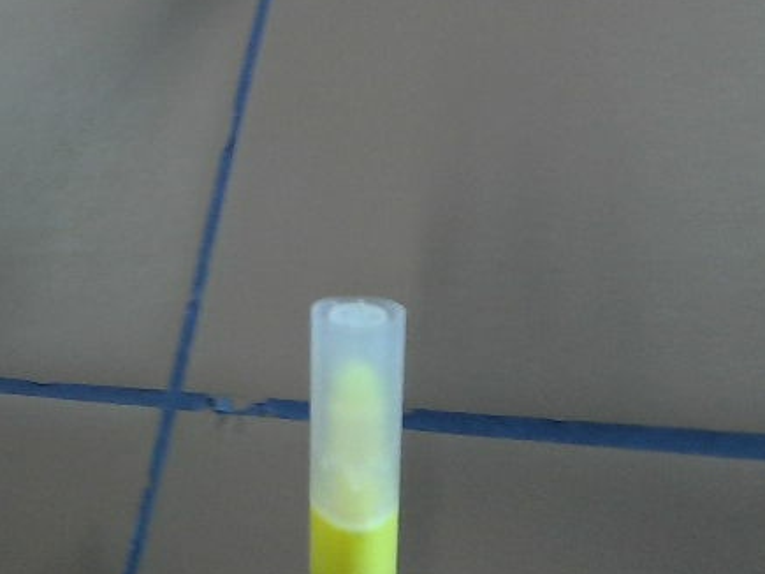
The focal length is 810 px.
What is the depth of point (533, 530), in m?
0.334
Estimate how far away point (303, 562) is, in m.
0.372
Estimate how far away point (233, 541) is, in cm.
39.3
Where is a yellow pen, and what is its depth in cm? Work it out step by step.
Pixel: (356, 331)
Edge pixels: (312, 459), (399, 461)
Size in pixels = sqrt((399 - 312)^2 + (461 - 459)^2) = 87 px
Real size ≈ 1.4 cm
Depth = focal length * real size / size in pixels = 810 * 1.4 / 87 = 13.0 cm
